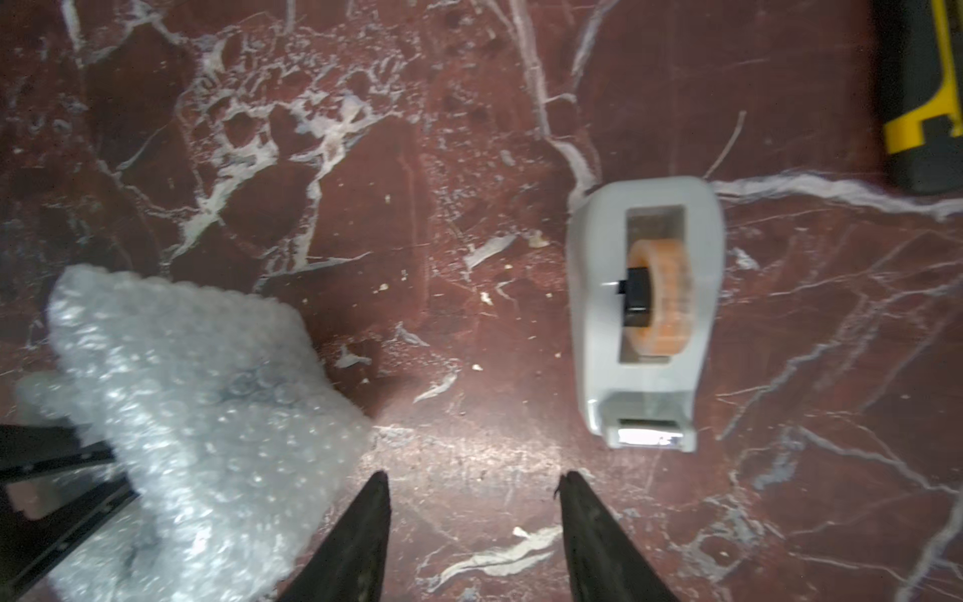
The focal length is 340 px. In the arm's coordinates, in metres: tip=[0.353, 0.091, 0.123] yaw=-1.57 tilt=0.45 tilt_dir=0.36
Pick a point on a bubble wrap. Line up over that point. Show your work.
Bubble wrap: pixel (222, 417)
Where the gripper would land: (505, 378)
Gap right in the image ≈ -0.104 m
Gap up in the image ≈ 0.003 m
Image right, in the arm's axes = (cos(yaw), sin(yaw)) = (cos(-1.57), sin(-1.57)) = (0.001, -1.000)
Image up, in the arm's axes = (-sin(yaw), cos(yaw)) = (1.000, 0.001)
Move = gap right × image right + gap up × image up = -0.104 × (0.001, -1.000) + 0.003 × (1.000, 0.001) = (0.003, 0.104) m
Goal = tip + move = (0.353, 0.091) + (0.003, 0.104) = (0.356, 0.195) m
Length of the move = √(0.003² + 0.104²) = 0.104 m
Already lined up (within 0.02 m)? 0.104 ≥ 0.02, so no
